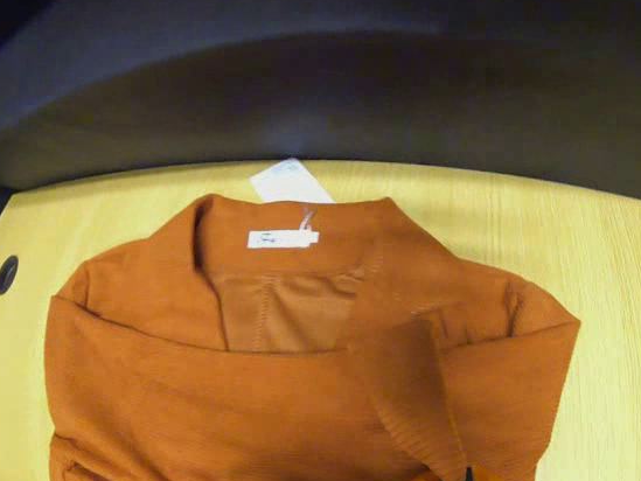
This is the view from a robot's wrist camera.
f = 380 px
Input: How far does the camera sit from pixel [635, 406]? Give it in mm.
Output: 154 mm
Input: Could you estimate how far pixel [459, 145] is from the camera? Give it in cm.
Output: 26.1 cm
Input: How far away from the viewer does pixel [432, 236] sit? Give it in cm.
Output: 26.6 cm
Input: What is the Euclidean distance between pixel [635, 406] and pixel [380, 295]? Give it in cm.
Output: 19.6 cm
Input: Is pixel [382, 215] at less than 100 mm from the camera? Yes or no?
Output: no
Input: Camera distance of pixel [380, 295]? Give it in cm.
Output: 23.2 cm
